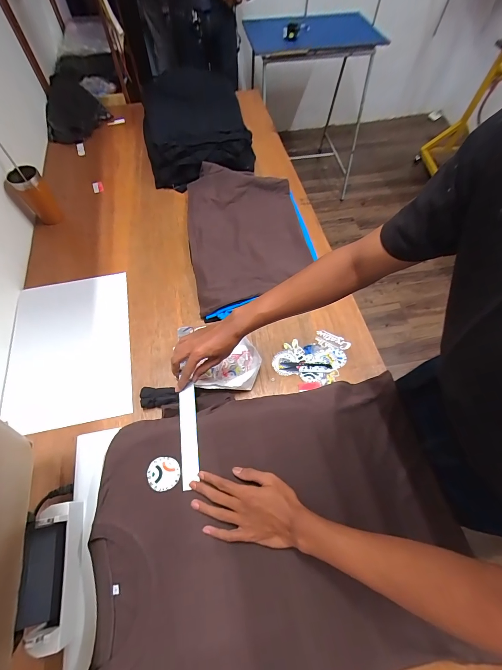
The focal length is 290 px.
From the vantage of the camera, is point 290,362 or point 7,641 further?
point 290,362

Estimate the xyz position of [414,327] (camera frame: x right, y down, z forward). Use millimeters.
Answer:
(938, -31, 1708)

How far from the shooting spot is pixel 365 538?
1.194 ft

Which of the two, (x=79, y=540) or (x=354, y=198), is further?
(x=354, y=198)

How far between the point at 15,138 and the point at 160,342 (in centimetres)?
75.3

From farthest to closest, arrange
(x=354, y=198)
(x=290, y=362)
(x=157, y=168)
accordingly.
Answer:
(x=354, y=198) > (x=157, y=168) > (x=290, y=362)

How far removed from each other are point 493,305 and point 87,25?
202.3 cm

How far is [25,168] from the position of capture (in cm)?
81.6

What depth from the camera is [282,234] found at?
86.8cm

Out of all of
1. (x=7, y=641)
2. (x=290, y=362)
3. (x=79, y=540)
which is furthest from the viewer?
(x=290, y=362)

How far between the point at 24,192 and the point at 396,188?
8.204 feet

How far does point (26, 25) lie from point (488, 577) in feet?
6.307

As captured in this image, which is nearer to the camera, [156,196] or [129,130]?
[156,196]

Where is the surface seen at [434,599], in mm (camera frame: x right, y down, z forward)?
(184, 268, 283)

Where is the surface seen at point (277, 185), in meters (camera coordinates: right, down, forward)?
(0.084, -0.487, 0.989)

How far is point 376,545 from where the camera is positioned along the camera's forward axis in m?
0.351

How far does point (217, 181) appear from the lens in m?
0.971

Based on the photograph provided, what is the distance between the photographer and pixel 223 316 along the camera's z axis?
74.5 cm

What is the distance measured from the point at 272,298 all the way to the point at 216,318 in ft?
0.863

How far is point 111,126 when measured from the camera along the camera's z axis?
116.2 cm

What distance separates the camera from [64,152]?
106.4cm

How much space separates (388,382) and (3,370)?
103.2 centimetres

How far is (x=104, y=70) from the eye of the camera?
121.4 cm
